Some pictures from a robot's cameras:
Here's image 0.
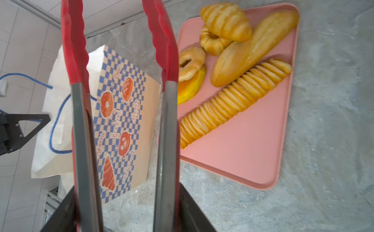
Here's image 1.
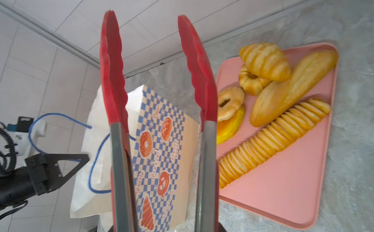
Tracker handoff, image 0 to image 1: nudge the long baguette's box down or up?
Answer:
Down.
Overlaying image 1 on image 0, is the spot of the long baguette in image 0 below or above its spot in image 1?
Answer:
Above.
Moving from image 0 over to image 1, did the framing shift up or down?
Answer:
Up.
